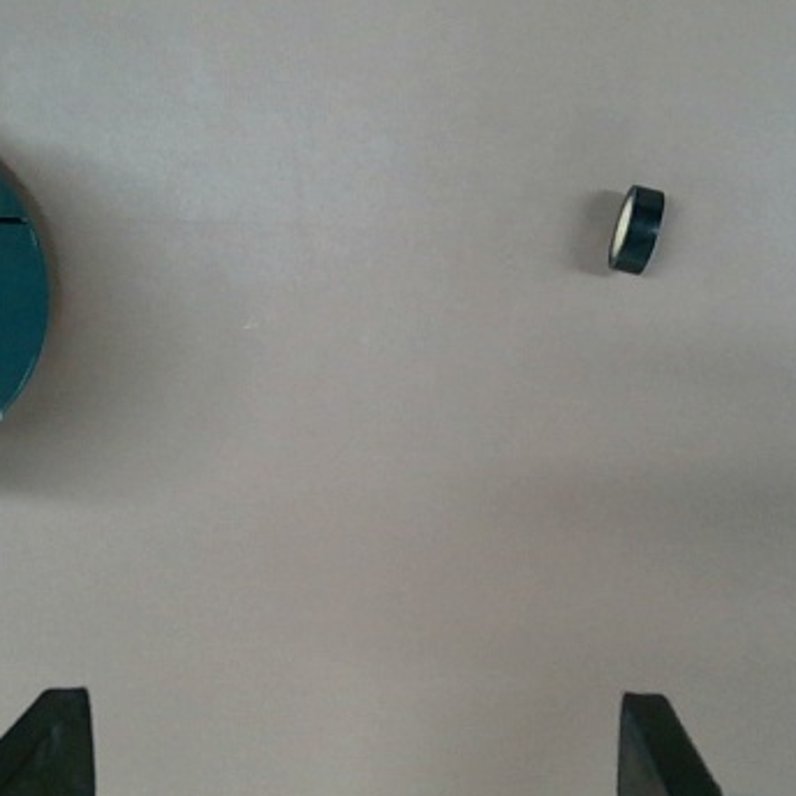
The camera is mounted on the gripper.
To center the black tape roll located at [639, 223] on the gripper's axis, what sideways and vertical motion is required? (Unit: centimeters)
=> It's 14.7 centimeters right and 14.3 centimeters up.
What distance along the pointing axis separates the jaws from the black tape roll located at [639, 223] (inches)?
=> Roughly 15.5 inches.
